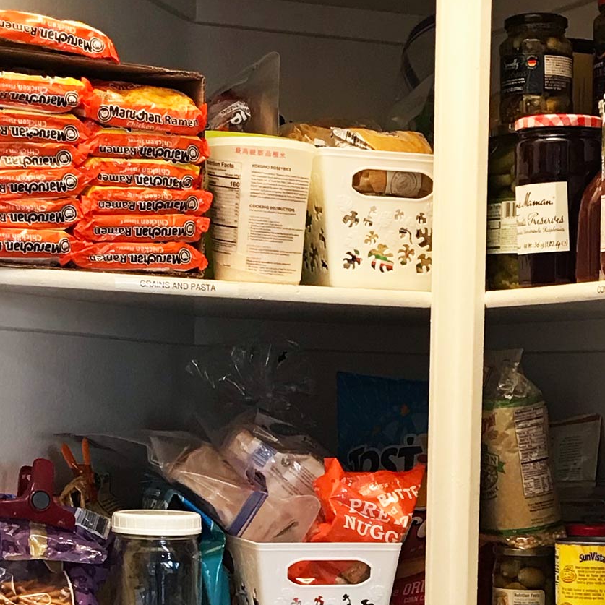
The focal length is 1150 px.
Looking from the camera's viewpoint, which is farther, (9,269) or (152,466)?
(152,466)

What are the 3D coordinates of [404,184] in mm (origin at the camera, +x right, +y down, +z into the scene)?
(136, -158, 1533)

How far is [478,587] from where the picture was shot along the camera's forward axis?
4.99ft

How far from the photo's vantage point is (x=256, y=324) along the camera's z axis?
6.52 ft

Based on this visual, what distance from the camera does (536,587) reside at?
148 centimetres

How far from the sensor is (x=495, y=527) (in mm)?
1502

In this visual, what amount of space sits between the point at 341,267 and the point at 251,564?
15.8 inches

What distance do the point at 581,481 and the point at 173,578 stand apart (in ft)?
2.06

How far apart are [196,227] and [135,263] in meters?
0.09

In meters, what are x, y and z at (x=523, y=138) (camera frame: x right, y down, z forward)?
(0.28, -0.21, 1.44)

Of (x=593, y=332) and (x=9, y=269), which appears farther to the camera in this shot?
(x=593, y=332)

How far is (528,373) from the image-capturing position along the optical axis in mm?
1862

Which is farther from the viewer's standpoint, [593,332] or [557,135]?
[593,332]

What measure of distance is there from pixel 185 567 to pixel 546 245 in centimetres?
61

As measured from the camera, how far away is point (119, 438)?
1.65m

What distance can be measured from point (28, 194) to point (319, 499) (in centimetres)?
54

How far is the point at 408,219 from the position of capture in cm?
153

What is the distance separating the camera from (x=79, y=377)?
1682 mm

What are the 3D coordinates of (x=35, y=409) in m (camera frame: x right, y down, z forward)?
(-0.37, 0.15, 1.60)

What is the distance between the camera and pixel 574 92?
1.56m

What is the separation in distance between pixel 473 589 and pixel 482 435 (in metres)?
0.20
